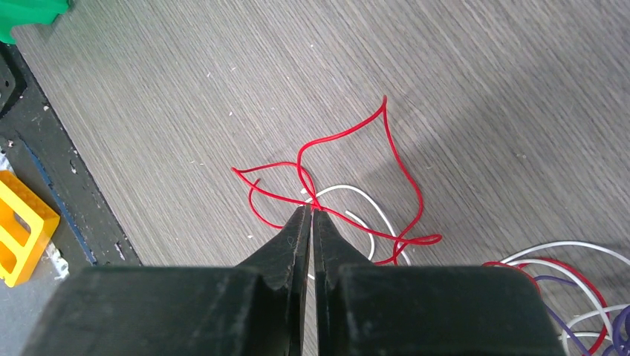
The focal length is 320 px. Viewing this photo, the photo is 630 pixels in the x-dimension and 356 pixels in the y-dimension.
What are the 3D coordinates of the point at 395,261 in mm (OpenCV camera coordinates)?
(51, 53, 207)

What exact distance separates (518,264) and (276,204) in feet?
0.518

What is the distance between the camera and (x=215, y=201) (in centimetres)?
25.9

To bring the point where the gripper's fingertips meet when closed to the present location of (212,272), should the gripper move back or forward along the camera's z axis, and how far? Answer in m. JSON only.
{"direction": "back", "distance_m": 0.115}

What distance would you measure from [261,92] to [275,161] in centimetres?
5.0

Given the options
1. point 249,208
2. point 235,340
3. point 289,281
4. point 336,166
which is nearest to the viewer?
point 235,340

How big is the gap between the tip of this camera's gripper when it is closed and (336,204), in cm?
7.2

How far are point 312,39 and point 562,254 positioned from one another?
0.631 feet

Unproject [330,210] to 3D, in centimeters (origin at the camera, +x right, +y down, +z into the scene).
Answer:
(0.9, 2.1, 22.1)

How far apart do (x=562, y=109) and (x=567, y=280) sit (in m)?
0.087

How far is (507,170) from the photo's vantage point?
17.6cm

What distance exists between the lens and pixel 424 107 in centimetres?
18.8

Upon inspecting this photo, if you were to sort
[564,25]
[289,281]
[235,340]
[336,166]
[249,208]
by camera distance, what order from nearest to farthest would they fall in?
[235,340]
[289,281]
[564,25]
[336,166]
[249,208]

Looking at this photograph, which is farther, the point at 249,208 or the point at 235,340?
the point at 249,208

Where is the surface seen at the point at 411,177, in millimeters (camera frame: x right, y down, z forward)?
(58, -1, 197)

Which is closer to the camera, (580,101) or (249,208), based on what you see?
(580,101)

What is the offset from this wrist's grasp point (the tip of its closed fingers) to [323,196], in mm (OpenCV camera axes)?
(8, -5, 72)

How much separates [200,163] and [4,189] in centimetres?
25.5

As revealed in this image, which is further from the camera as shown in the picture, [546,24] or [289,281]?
[546,24]

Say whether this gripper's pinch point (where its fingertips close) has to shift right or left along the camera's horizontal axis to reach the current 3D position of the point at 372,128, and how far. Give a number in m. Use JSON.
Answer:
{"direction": "right", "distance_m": 0.038}

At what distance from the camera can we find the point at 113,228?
31.4cm

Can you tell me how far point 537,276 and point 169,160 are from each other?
0.901 feet

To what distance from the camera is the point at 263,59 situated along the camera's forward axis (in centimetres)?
22.2

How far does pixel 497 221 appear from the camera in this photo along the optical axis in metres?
0.183

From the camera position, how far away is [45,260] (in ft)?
1.194

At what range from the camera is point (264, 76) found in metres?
0.224

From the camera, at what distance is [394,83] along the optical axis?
19.2 centimetres
